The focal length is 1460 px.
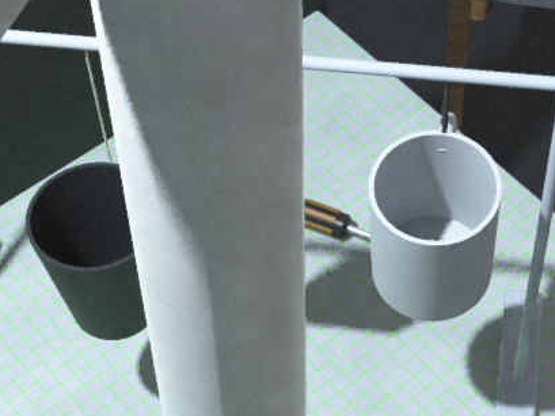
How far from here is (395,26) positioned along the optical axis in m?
2.378

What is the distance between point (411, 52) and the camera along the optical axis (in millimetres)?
2342

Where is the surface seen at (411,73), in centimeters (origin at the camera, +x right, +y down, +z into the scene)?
(7.9, -7.9, 85.4)

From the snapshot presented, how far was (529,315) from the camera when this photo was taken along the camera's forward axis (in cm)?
103.9

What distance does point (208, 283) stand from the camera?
2.118 feet

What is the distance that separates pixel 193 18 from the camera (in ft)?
1.691

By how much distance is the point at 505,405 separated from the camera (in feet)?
3.614

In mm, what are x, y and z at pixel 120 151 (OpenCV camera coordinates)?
(-66, -24, 616)

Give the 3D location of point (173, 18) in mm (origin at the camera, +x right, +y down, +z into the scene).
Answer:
(-37, -67, 515)

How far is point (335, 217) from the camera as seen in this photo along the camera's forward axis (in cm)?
120.2

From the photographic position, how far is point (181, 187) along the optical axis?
1.950 ft

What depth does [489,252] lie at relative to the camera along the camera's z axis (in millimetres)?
907
